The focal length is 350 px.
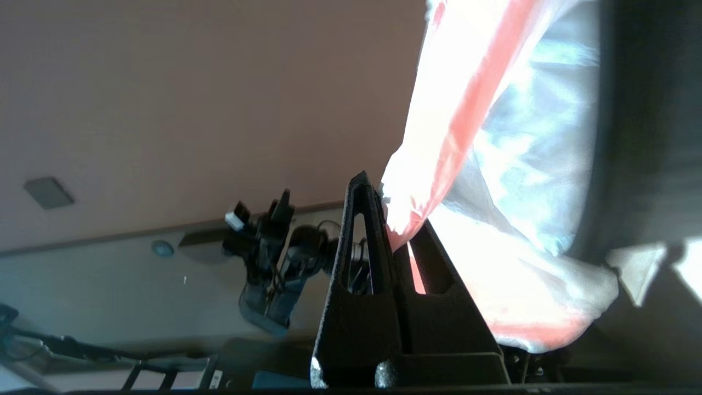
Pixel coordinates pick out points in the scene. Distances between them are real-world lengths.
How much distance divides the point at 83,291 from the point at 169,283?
0.32 metres

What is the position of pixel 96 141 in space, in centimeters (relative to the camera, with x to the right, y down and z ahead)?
(-60.9, -13.3, 83.3)

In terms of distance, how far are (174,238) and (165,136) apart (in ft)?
1.15

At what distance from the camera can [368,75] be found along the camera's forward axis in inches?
27.50

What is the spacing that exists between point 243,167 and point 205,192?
0.14 meters

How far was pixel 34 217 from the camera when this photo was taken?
1003 millimetres

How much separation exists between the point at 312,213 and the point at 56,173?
659mm

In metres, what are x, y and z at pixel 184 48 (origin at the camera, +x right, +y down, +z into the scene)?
(-0.333, -0.294, 0.694)

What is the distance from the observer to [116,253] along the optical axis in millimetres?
1068

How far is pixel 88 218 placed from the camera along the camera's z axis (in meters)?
0.99

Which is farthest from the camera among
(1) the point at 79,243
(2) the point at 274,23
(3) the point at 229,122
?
(1) the point at 79,243

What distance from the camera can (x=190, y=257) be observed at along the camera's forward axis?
3.509 feet

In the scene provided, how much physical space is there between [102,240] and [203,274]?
303 millimetres

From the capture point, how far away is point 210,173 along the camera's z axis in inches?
34.50

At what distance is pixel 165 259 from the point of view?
1.08m

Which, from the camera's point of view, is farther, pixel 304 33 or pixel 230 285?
pixel 230 285

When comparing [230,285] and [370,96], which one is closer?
[370,96]

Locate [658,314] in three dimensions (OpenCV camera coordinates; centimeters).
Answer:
(46.3, 17.6, 52.6)

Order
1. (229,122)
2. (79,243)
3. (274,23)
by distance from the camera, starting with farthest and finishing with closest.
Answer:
(79,243)
(229,122)
(274,23)

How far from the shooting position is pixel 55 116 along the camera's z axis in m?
0.80

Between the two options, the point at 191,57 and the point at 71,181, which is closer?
the point at 191,57

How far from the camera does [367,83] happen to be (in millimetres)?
708

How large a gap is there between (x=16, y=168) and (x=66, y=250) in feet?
0.99
